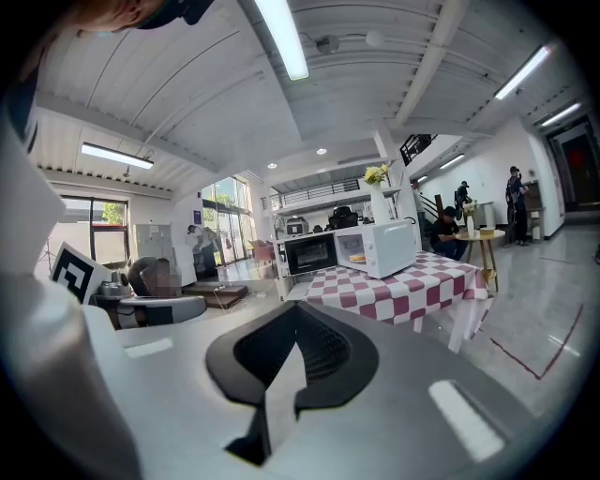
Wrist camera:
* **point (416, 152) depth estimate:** 3.827 m
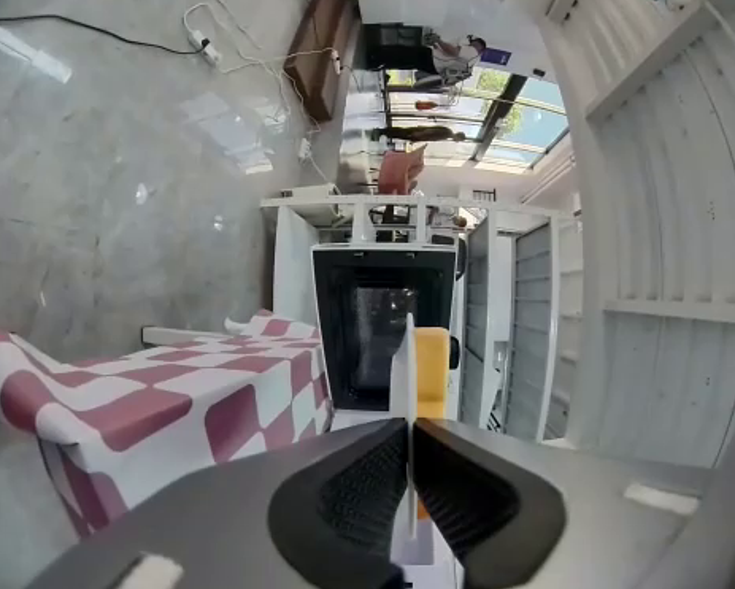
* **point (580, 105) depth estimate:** 1.491 m
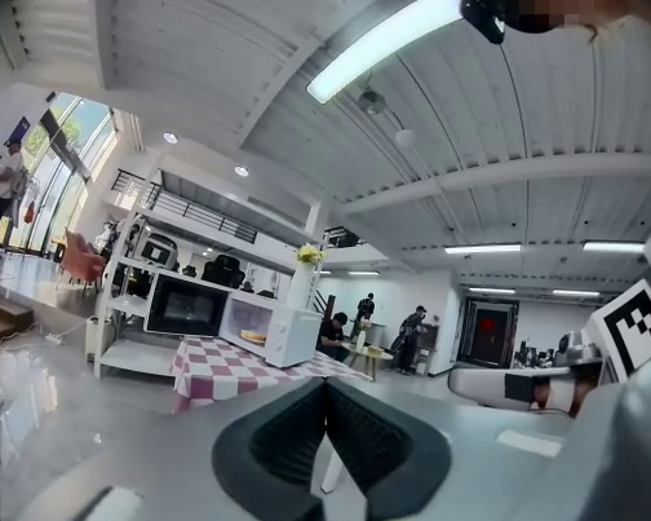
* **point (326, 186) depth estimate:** 2.969 m
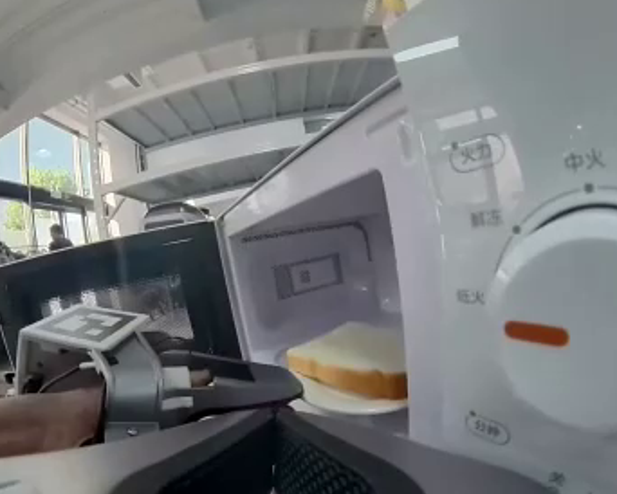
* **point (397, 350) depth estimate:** 0.218 m
